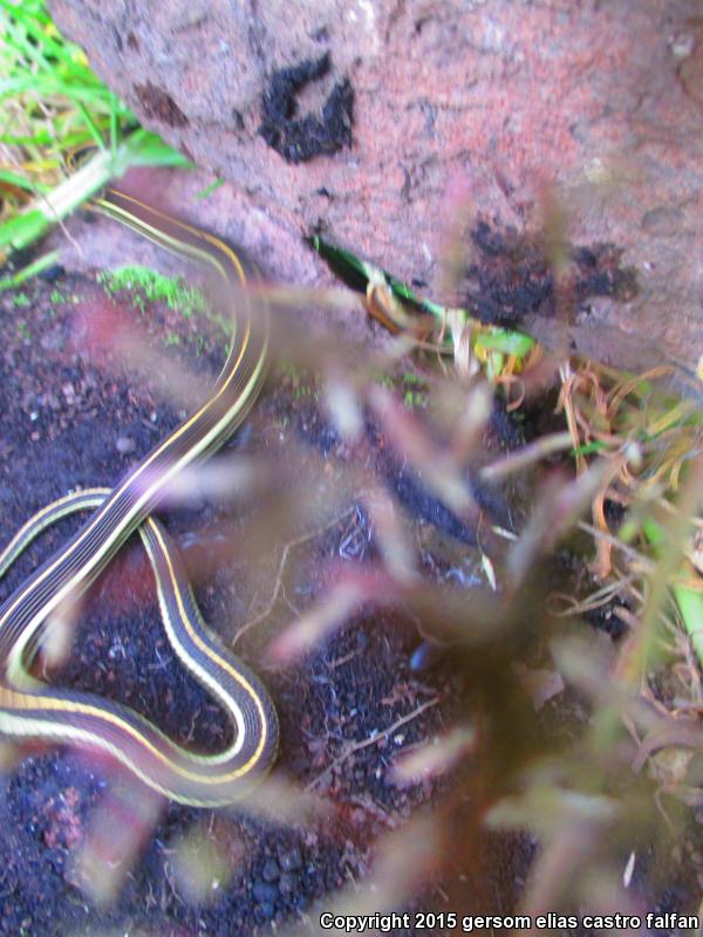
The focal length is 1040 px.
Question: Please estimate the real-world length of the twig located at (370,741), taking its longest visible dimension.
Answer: 48 millimeters

